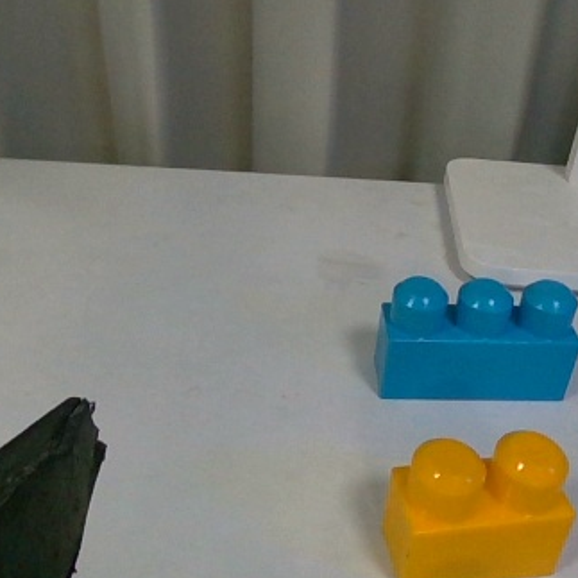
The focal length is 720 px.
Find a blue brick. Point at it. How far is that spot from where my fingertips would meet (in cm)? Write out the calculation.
Where the fingertips would meet: pixel (390, 422), depth ≈ 10.2 cm
Blue brick: pixel (484, 346), depth ≈ 34.9 cm
Ahead = object depth - fingertip depth = 34.9 - 10.2 = 24.7 cm
Right of the fingertips ≈ 7.1 cm
Down from the fingertips ≈ 0.8 cm
Total distance = √(ahead² + right² + down²) = √(24.7² + 7.1² + 0.8²) = 25.7 cm
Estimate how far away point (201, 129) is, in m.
0.658
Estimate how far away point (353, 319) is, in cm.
42.7
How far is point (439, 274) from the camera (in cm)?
47.3
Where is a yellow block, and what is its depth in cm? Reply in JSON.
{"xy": [471, 519], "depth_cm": 25.7}
